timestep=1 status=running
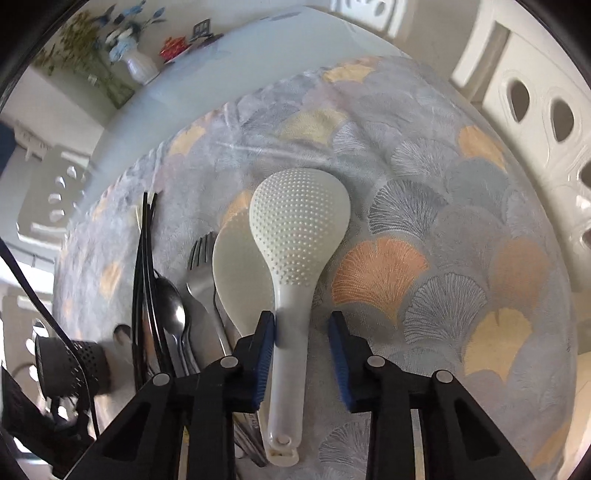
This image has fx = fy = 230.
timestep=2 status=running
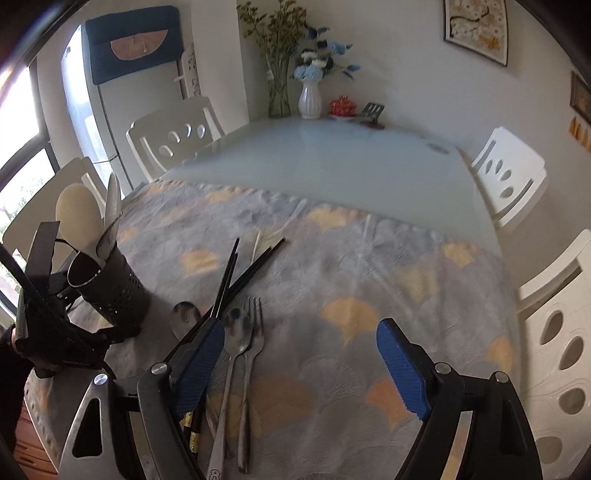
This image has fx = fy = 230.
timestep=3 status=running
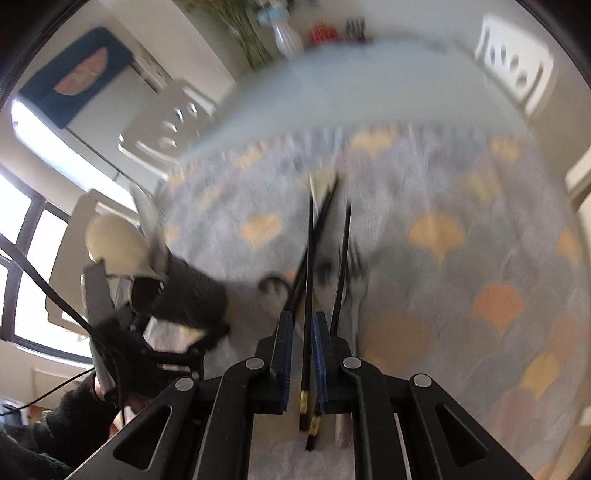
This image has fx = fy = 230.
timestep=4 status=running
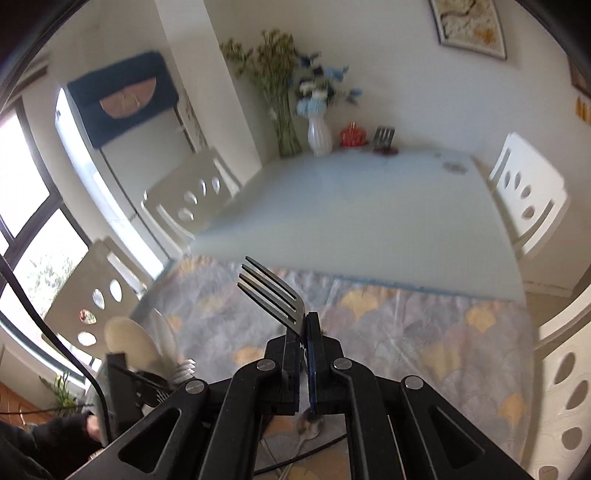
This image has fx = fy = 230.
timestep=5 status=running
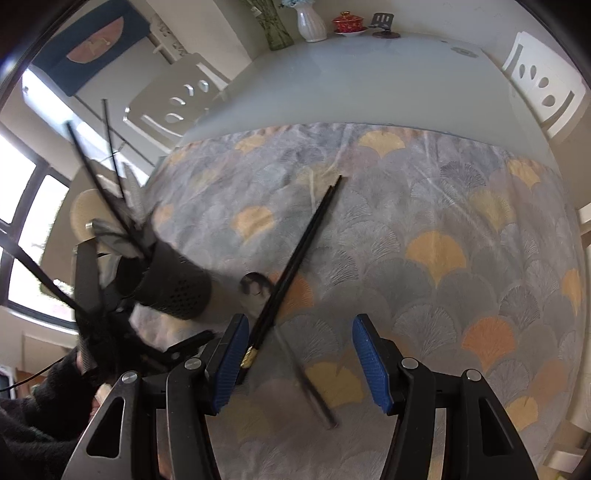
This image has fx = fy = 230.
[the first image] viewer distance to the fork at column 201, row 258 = 159 mm
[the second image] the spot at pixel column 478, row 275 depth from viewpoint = 236 mm
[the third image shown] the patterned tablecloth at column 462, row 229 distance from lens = 182 mm
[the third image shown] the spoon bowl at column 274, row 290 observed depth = 229 mm
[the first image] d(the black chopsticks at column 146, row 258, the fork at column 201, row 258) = 53 mm
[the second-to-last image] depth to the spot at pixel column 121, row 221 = 945 mm
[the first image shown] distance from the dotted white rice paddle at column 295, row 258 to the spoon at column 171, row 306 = 106 mm
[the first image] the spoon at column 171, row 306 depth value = 154 mm
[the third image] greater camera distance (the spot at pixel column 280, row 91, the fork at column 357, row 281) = the spot at pixel column 280, row 91
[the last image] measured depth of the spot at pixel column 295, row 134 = 290 mm
